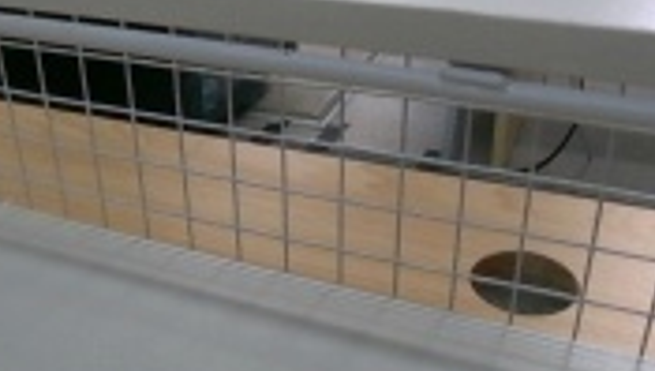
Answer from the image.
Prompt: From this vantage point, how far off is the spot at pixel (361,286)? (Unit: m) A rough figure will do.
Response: 0.39 m.

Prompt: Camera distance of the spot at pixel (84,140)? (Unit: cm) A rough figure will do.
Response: 52 cm.

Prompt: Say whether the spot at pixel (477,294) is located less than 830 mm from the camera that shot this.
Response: Yep.

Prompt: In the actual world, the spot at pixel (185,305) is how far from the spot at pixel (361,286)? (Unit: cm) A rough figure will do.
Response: 8 cm.

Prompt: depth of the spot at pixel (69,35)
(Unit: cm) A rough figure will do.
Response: 16 cm.

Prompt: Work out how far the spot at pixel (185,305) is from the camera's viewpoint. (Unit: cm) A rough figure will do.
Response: 36 cm.

